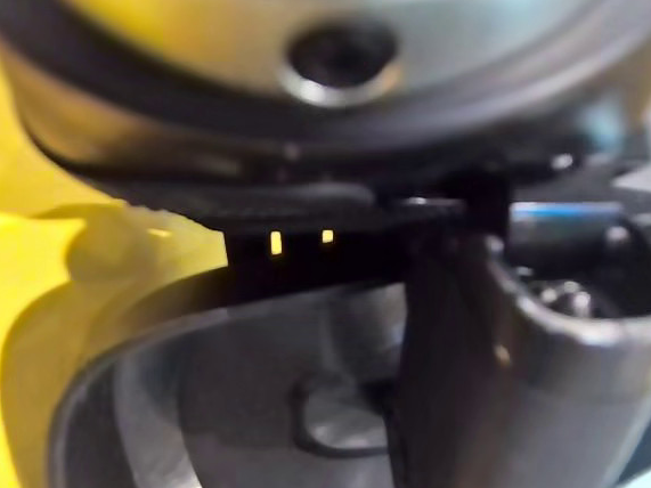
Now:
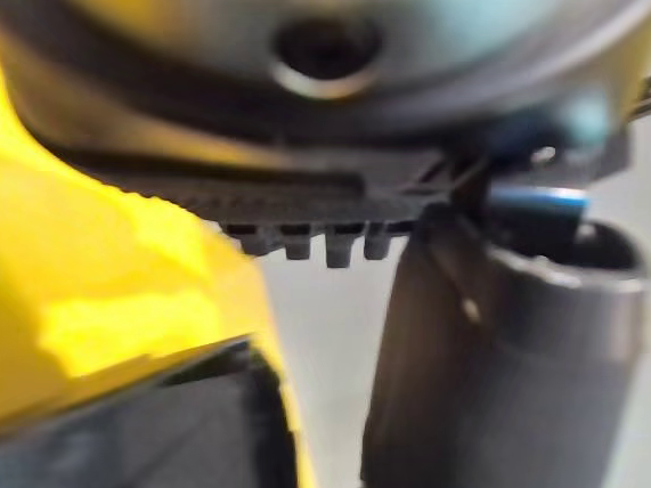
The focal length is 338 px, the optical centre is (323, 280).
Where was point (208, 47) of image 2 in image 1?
moved
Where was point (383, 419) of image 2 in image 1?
on the gripper
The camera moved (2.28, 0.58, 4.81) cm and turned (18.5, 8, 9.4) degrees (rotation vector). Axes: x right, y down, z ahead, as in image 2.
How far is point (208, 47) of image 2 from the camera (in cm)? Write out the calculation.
Same point in image 1: it moved, so can't triangulate
Depth by eye ~ 4.4 cm
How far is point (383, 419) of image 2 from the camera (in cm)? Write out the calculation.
Same point in image 1: it moves with the camera, so can't triangulate
Depth by eye ~ 7.2 cm
